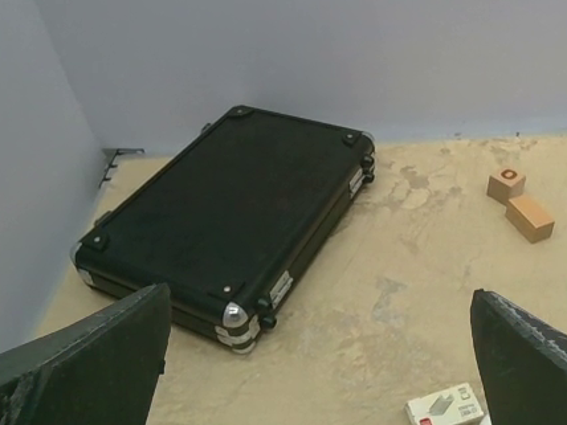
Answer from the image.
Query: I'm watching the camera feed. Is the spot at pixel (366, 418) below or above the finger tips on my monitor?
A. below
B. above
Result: A
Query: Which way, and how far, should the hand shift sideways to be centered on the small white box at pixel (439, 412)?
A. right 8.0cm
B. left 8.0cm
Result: A
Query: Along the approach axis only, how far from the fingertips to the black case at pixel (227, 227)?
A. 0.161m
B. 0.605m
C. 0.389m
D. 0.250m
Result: D
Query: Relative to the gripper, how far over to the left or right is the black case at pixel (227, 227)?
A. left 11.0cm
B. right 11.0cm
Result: A
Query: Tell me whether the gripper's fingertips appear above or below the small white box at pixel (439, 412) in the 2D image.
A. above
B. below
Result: A
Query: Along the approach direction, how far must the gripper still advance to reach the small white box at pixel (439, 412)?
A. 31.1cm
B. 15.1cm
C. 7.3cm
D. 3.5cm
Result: C
